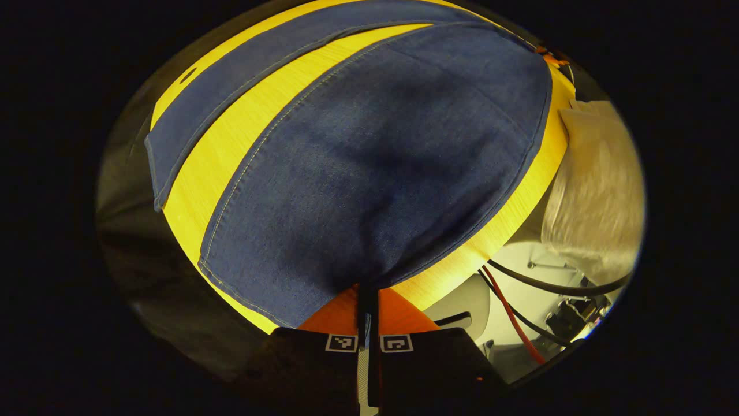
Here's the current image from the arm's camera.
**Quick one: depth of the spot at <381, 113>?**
The spot at <381, 113> appears at a camera distance of 10.7 cm.

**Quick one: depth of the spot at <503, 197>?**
The spot at <503, 197> appears at a camera distance of 10.9 cm.

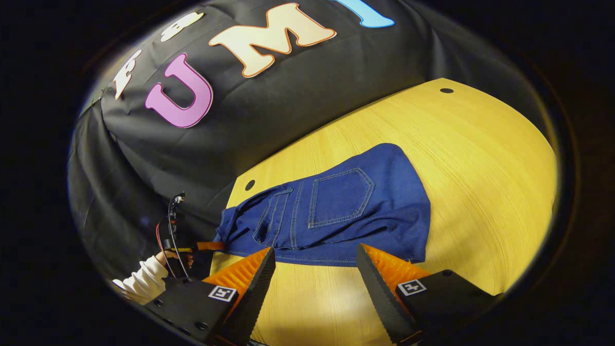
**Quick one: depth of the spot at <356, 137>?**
The spot at <356, 137> appears at a camera distance of 45.6 cm.

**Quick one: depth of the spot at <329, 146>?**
The spot at <329, 146> appears at a camera distance of 50.5 cm.

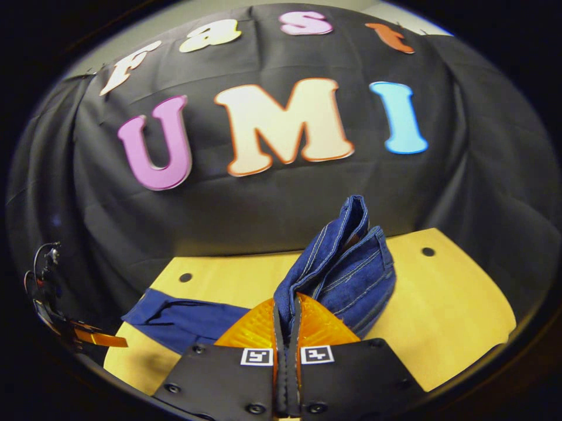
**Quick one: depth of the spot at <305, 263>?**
The spot at <305, 263> appears at a camera distance of 14.3 cm.

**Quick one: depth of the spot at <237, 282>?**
The spot at <237, 282> appears at a camera distance of 46.8 cm.

